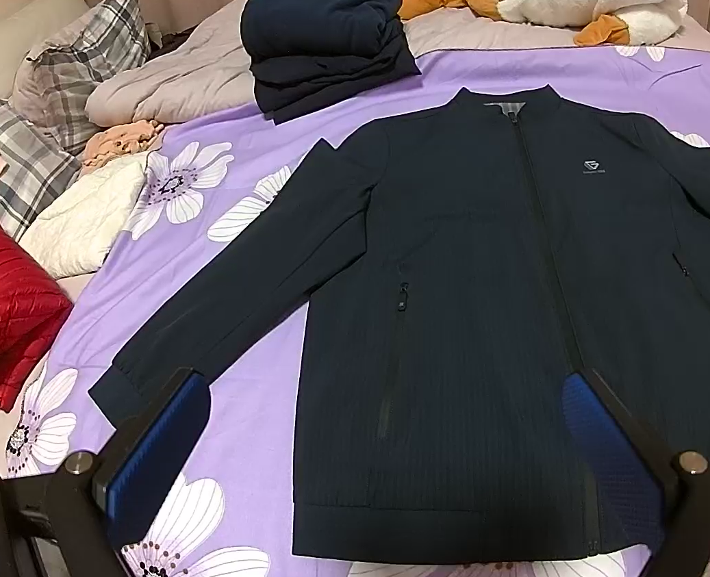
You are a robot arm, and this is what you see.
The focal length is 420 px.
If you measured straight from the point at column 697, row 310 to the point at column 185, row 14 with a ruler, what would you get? Approximately 1.762 meters.
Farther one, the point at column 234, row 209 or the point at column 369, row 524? The point at column 234, row 209.
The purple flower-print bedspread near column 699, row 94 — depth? Approximately 0.553 meters.
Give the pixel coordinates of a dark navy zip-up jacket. column 528, row 326
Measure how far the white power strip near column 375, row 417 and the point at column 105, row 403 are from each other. No white power strip visible.
